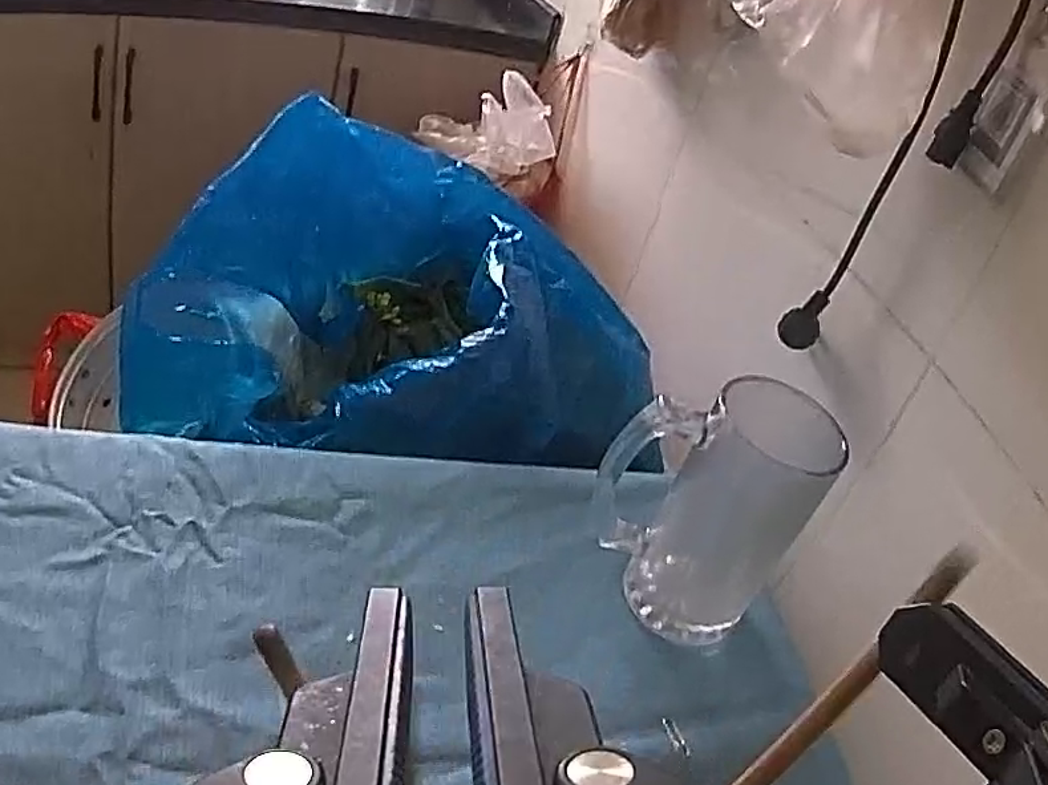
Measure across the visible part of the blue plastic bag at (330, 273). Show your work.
True size ≈ 40.5 cm
Endpoints: (158, 259), (610, 297)
Size in the image = √((610 - 158)² + (297 - 259)²) = 454 px
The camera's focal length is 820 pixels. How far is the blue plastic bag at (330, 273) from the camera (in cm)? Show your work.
Distance from the camera = focal length × true size / size in the image = 820 × 40.5 / 454 = 73.1 cm
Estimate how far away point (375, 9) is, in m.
1.223
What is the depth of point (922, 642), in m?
0.148
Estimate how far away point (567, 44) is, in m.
1.215
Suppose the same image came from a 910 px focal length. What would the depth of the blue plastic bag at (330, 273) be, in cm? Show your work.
Distance from the camera = focal length × true size / size in the image = 910 × 40.5 / 454 = 81.2 cm
